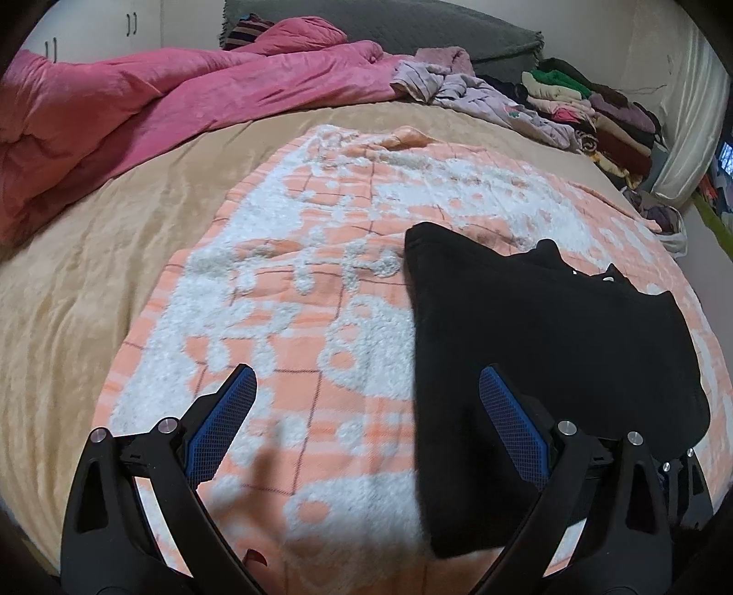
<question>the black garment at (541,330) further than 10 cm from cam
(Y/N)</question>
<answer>Y</answer>
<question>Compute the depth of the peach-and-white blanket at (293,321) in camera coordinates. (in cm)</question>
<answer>Approx. 18.6 cm</answer>
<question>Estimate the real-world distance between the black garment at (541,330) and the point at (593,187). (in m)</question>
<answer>Approx. 0.667 m</answer>
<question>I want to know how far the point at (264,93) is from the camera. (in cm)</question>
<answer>Approx. 50.8 cm</answer>
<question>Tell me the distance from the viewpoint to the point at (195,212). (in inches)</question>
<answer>Approx. 10.4 in</answer>
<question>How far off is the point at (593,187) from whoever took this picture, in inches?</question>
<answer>Approx. 20.8 in</answer>
